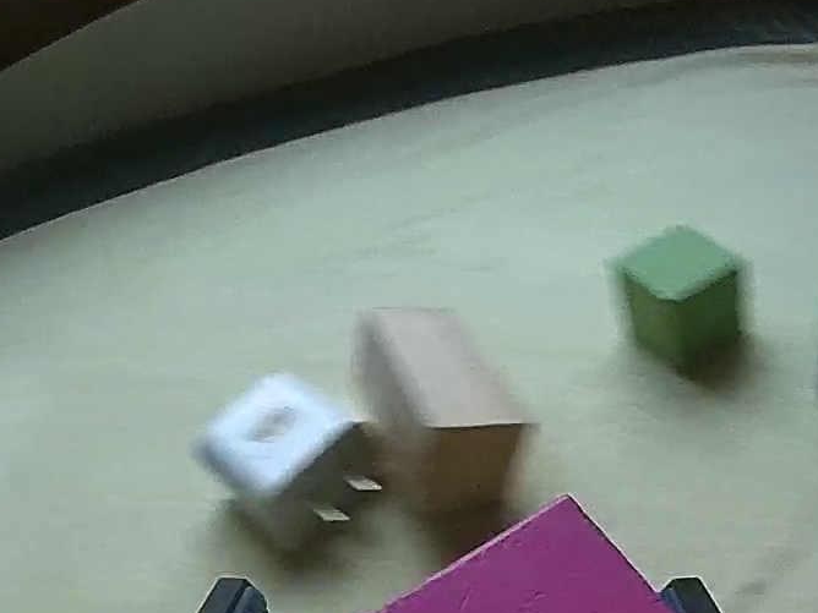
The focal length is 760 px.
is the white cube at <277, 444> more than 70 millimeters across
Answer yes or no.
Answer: No
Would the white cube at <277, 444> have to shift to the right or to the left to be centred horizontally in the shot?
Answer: right
